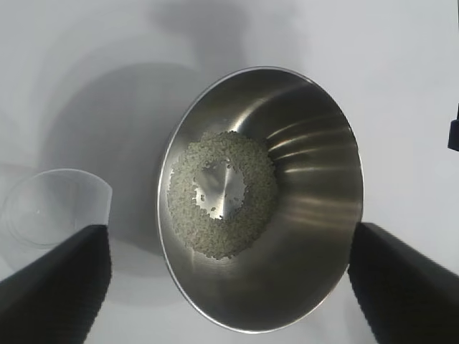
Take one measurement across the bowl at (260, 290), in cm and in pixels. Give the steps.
Actual size ≈ 18.6 cm
Opposite edges: (158, 193), (362, 206)
Size in the image = sqrt((362 - 158)^2 + (206 - 193)^2) = 204 px
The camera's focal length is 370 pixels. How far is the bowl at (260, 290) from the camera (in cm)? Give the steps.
Distance = focal length * actual size / size in the image = 370 * 18.6 / 204 = 33.7 cm
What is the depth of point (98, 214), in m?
0.317
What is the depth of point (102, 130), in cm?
32.4
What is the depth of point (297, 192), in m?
0.372
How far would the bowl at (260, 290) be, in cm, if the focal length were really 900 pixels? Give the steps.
Distance = focal length * actual size / size in the image = 900 * 18.6 / 204 = 82.1 cm
